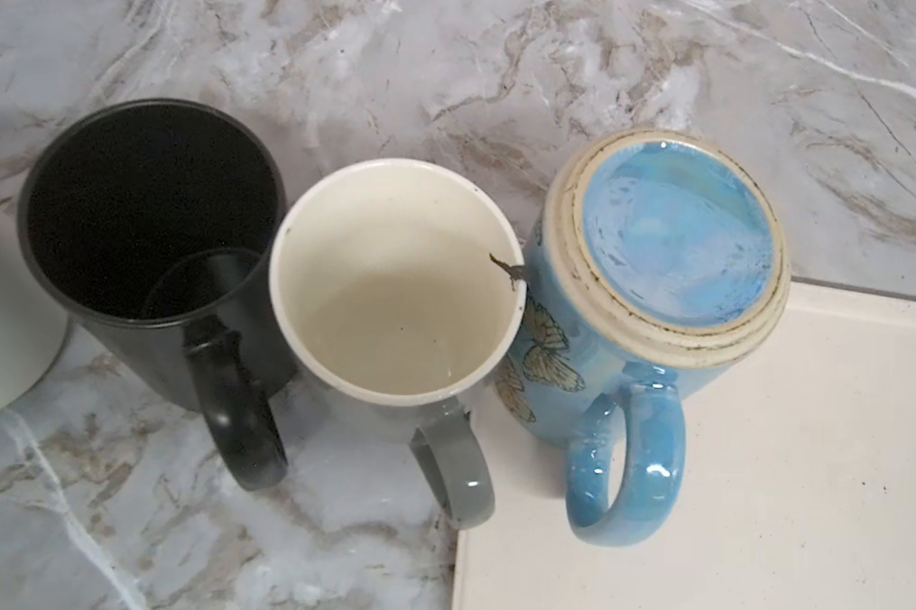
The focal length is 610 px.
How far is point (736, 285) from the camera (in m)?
0.19
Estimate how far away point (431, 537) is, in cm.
26.0
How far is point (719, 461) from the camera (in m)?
0.29
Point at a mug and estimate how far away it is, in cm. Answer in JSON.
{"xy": [656, 261], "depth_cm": 18.7}
